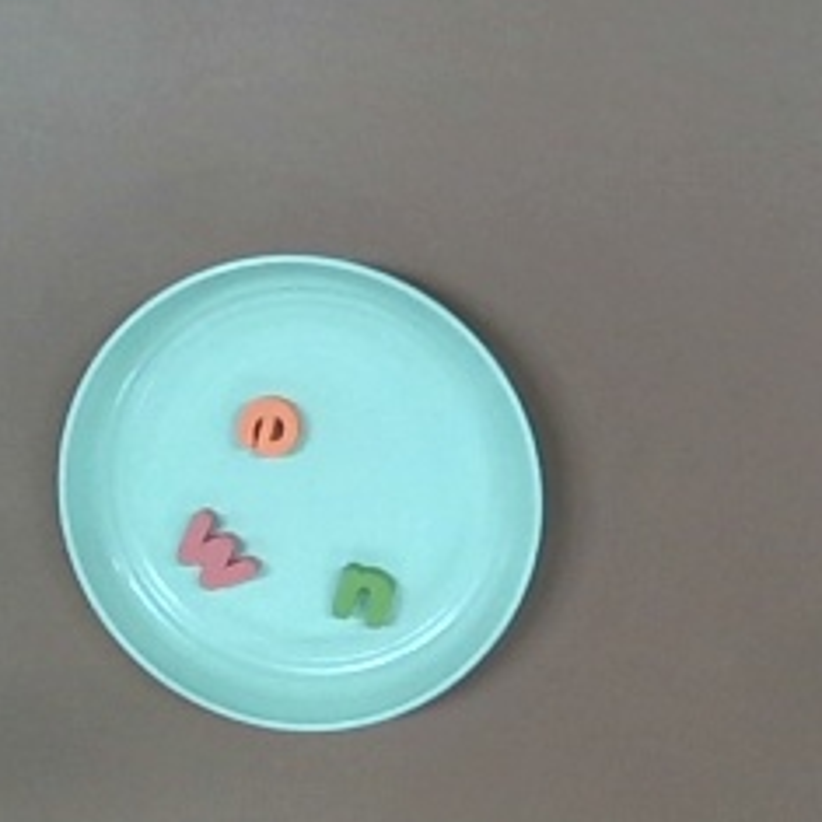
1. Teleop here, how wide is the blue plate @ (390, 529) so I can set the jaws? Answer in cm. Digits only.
19.7
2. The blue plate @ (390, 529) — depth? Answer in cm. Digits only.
56.6
